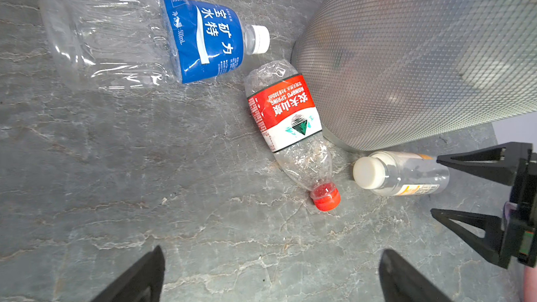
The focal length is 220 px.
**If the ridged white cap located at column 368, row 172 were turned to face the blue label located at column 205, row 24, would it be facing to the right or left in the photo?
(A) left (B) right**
A

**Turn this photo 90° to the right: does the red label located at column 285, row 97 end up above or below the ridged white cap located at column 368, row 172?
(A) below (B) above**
B

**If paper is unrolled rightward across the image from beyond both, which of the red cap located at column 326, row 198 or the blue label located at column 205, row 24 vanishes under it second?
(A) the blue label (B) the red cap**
B

